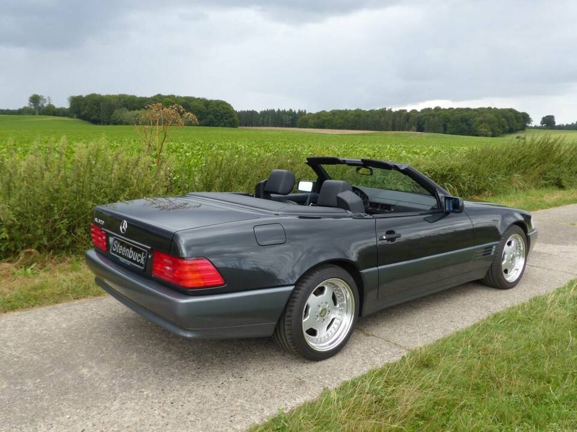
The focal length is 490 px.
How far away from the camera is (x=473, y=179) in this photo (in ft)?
37.8

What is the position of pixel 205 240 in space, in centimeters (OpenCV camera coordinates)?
(-46, 14, 275)

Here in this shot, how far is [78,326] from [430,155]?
11.5 meters

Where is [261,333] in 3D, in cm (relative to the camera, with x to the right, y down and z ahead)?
(-16, 70, 293)

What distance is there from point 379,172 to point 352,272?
1090 millimetres

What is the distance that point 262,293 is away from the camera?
9.33 feet

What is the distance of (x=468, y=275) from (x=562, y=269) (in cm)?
190

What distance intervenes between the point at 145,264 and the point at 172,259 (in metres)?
0.31

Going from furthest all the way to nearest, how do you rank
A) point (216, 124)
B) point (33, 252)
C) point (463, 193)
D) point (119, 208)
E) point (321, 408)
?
1. point (216, 124)
2. point (463, 193)
3. point (33, 252)
4. point (119, 208)
5. point (321, 408)

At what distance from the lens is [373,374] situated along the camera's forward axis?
293cm

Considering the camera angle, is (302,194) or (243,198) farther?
(302,194)

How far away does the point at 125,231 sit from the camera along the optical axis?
318cm

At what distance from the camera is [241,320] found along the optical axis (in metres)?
2.82

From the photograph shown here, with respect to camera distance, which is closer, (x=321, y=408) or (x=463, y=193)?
(x=321, y=408)

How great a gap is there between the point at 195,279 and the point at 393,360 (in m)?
1.46

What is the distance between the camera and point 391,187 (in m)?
4.21

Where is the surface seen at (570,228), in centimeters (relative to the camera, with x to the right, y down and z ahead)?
(465, 20, 814)

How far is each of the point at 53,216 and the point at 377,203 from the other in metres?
3.35

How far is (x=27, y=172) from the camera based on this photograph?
16.8ft

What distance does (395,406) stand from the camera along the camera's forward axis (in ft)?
8.44

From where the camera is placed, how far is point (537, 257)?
6.12 metres

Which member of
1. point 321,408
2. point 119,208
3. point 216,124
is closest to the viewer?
point 321,408

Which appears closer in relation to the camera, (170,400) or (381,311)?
(170,400)
